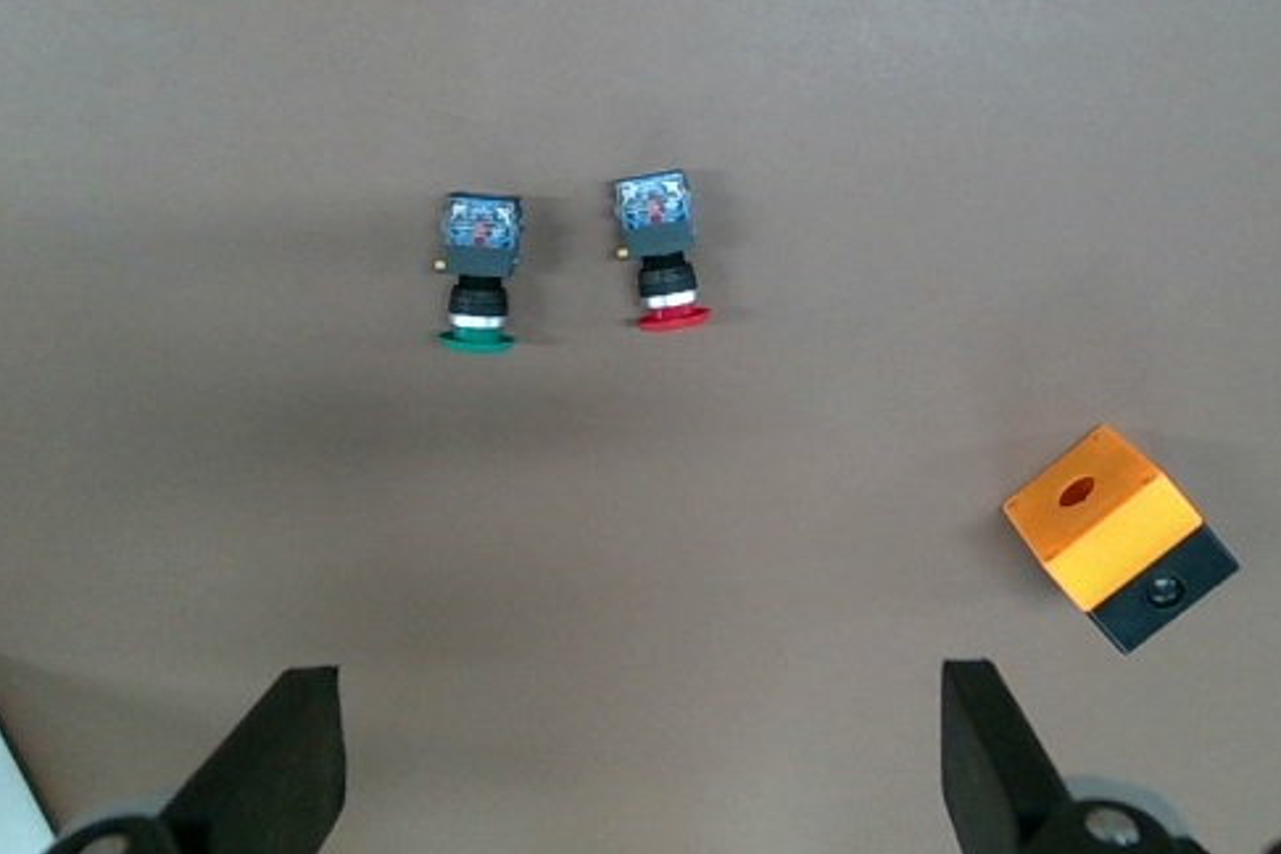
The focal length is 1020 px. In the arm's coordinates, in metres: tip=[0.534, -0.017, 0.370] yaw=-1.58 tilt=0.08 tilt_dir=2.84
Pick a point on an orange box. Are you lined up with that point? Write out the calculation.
Orange box: pixel (1118, 536)
Going straight down, the gripper lands at: (697, 295)
Gap right in the image ≈ 0.199 m
Gap up in the image ≈ -0.108 m
Image right, in the arm's axes = (cos(yaw), sin(yaw)) = (cos(-1.58), sin(-1.58)) = (-0.009, -1.000)
Image up, in the arm's axes = (-sin(yaw), cos(yaw)) = (1.000, -0.009)
Move = gap right × image right + gap up × image up = 0.199 × (-0.009, -1.000) + (-0.108) × (1.000, -0.009) = (-0.110, -0.198) m
New position = tip + move = (0.534, -0.017) + (-0.110, -0.198) = (0.424, -0.215) m
Distance to move = √((-0.110)² + (-0.198)²) = 0.227 m
Lined up (within 0.02 m)? 0.227 ≥ 0.02, so no
